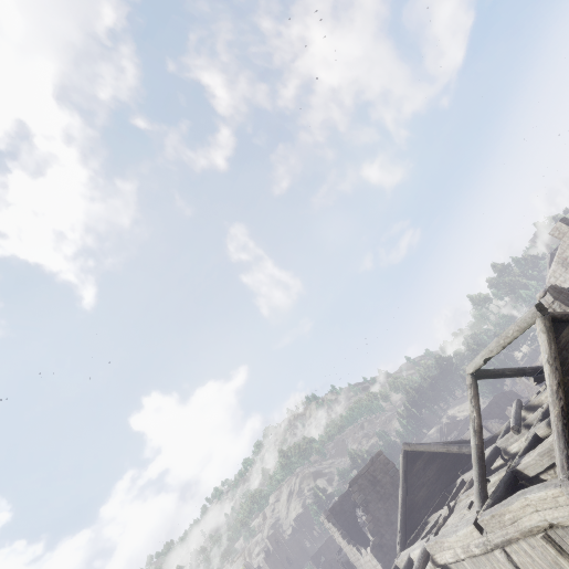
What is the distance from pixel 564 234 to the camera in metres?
26.4

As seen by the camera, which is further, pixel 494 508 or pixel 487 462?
pixel 487 462

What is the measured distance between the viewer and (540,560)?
31.3 feet

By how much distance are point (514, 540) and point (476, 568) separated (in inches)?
135

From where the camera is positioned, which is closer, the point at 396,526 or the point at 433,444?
the point at 433,444

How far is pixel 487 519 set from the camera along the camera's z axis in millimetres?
10711

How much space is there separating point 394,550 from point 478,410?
18556 millimetres

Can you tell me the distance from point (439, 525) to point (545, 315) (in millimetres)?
10489

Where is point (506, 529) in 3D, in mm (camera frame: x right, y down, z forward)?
(6520, 7095, 10145)

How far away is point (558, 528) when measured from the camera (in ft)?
28.3

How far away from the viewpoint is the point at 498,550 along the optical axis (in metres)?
10.8

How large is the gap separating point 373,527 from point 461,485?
11642mm

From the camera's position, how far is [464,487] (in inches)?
645

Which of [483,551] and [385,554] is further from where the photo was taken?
[385,554]

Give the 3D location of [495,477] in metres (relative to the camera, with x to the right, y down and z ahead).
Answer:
(8.09, 7.30, 13.20)

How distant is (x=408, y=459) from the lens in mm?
21548

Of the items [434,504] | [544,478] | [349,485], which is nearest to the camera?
[544,478]

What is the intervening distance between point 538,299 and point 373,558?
70.7ft

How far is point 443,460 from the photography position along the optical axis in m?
21.5

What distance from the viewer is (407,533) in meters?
19.0

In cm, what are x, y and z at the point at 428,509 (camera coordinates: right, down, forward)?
(816, 1253, 1974)

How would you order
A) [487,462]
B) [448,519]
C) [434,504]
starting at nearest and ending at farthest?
[448,519]
[487,462]
[434,504]

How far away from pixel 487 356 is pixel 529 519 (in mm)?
5760
